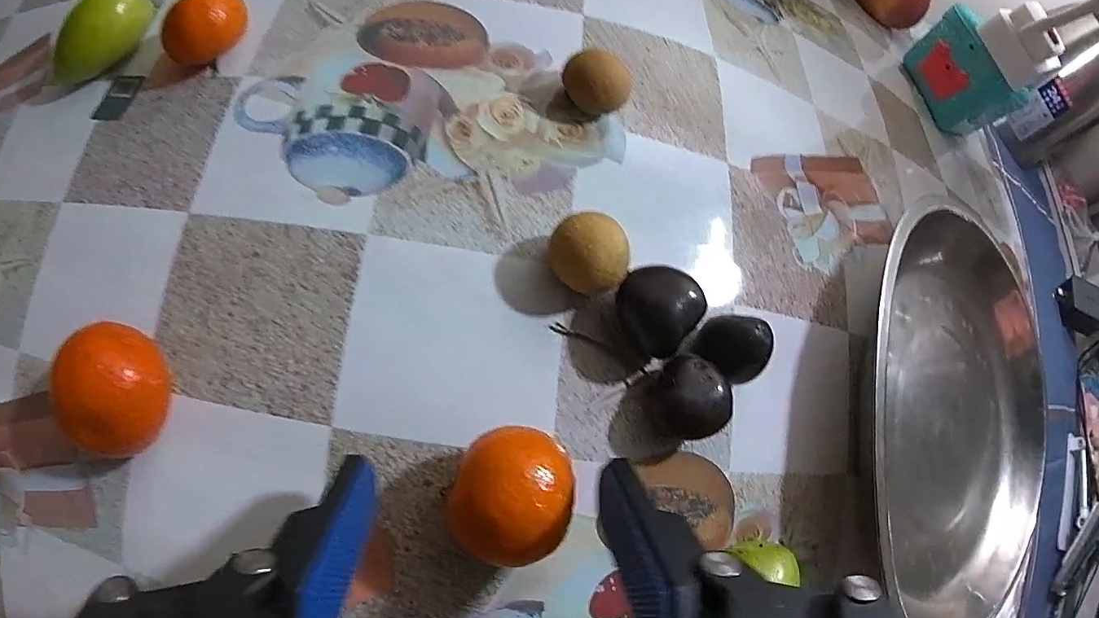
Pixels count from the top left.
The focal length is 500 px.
With a dark bar growing down from the image's top, would the small green fruit at (x=104, y=27) stay uncovered longer than the small orange at (x=512, y=493)?
1: no 2: yes
Answer: 1
Spin the picture a full turn in its own plane. Which side of the mandarin at (x=204, y=23) is the small orange at (x=512, y=493) on then, left or right?
1: left 2: right
Answer: 2
If you packed items into a bag while scanning the picture left to right, would the small green fruit at (x=104, y=27) go in after the small orange at (x=512, y=493)?
1: no 2: yes
Answer: 1
Relative to the mandarin at (x=204, y=23), is the camera's pointing error a rightward one?
1: yes 2: no
Answer: 1
Would a small pan to the right move the small green fruit at (x=104, y=27) closer to the edge of the picture?
1: no 2: yes
Answer: 2
